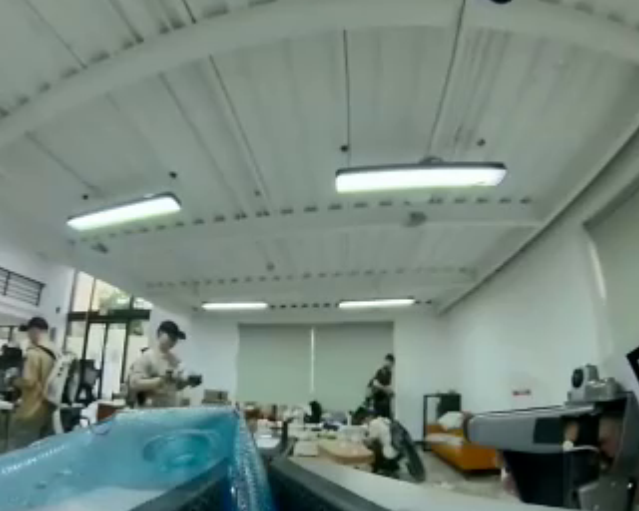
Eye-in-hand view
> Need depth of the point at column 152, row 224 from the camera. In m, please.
3.045
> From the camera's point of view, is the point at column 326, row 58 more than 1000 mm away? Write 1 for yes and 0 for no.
1
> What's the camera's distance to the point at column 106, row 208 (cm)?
217.6
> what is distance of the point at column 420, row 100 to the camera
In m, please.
1.954
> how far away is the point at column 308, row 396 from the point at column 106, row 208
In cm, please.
442.8
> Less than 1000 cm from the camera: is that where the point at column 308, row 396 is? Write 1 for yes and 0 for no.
1
